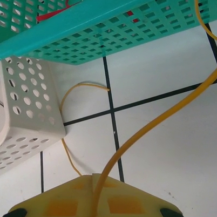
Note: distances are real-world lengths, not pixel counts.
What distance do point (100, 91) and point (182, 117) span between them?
0.09 m

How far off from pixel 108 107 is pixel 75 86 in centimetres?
5.2

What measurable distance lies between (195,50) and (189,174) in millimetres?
103

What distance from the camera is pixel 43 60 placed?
0.26 meters

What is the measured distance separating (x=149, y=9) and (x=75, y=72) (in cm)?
12.9

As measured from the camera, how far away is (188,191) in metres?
0.17

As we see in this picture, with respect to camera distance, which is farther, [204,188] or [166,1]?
[204,188]

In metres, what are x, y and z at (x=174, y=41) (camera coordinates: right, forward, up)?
(0.060, 0.201, 0.061)

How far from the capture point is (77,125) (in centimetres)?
23.2

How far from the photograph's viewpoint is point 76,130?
23.1 centimetres

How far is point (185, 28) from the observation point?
187 mm

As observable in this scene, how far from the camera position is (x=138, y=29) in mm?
171

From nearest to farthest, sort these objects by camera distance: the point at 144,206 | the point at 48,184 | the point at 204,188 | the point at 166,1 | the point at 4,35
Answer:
the point at 144,206 → the point at 166,1 → the point at 204,188 → the point at 4,35 → the point at 48,184

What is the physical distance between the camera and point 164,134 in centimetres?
18.6

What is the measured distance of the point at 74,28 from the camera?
0.393ft

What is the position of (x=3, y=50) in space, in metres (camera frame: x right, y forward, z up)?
(-0.076, 0.148, 0.042)

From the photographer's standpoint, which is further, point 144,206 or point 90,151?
point 90,151
